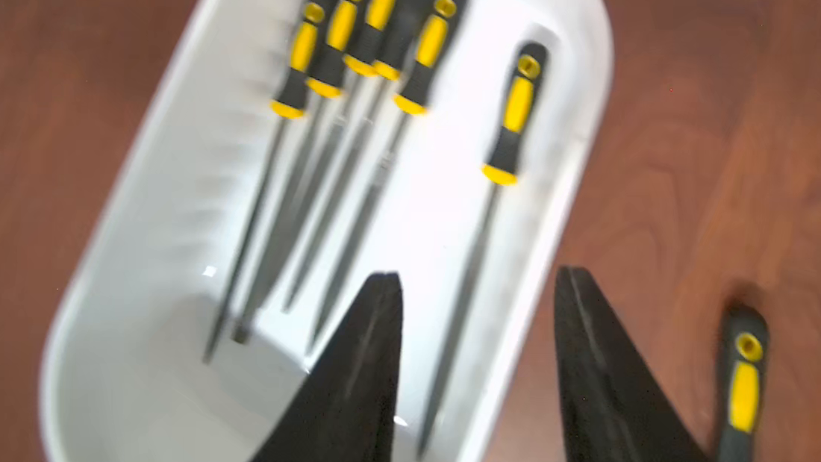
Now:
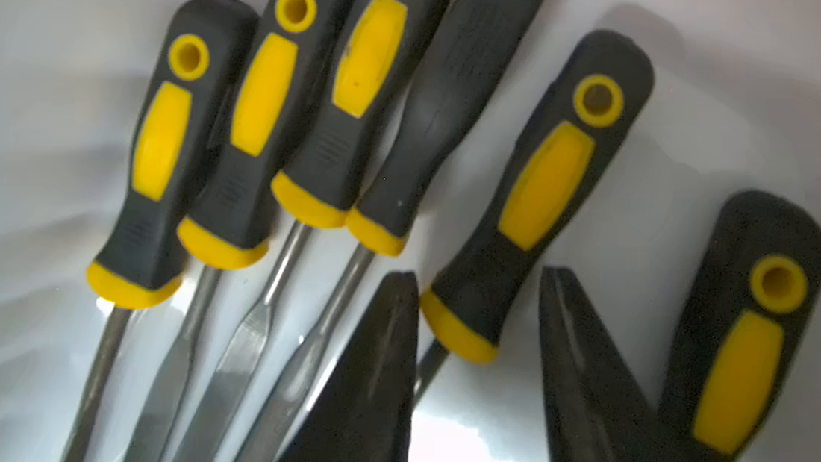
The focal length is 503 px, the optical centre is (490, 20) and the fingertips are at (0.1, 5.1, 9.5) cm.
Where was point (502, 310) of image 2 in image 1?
[424, 93]
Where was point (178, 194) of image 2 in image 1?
[308, 68]
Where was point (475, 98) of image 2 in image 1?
[423, 15]
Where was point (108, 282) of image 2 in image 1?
[278, 107]
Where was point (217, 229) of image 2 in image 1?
[324, 80]
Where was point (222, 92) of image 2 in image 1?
[324, 25]
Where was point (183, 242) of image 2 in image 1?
[310, 87]
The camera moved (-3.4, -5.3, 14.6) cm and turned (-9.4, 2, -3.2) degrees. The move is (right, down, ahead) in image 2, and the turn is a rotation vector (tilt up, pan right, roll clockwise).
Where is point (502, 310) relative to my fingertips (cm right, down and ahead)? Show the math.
In image 1: (424, 93)
Lens distortion: small
Corrected for the turn = (424, 93) rotated by (9.4, -2, 3.2) degrees = (405, 6)
Shift in y = 6 − 310 = -304 px
Pixels from centre = 6 − 20 = -14 px
Depth = (focal length × move down − pixels from centre × move ahead) / shift = (503 × (-5.3) − (-14) × 14.6) / (-304) = (-2665.9 − (-204.4)) / (-304) = -2461.5 / (-304) = 8.1 cm
Right of the camera ≈ 0.2 cm
Down from the camera ≈ 4.4 cm
Offset = (right, down, depth) − fingertips = (0.2, 4.4, 8.1) − (0.1, 5.1, 9.5) = (0.1, -0.7, -1.4) cm
Between the fingers? maybe
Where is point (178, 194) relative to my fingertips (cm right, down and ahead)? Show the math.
In image 1: (308, 68)
Lens distortion: small
Corrected for the turn = (308, 68) rotated by (9.4, -2, 3.2) degrees = (288, -25)
Shift in y = -25 − 194 = -219 px
Pixels from centre = -25 − 20 = -45 px
Depth = (focal length × move down − pixels from centre × move ahead) / shift = (503 × (-5.3) − (-45) × 14.6) / (-219) = (-2665.9 − (-657)) / (-219) = -2008.9 / (-219) = 9.2 cm
Right of the camera ≈ -5.7 cm
Down from the camera ≈ 3.0 cm
Offset = (right, down, depth) − fingertips = (-5.7, 3.0, 9.2) − (0.1, 5.1, 9.5) = (-5.8, -2.1, -0.3) cm
Between the fingers? no
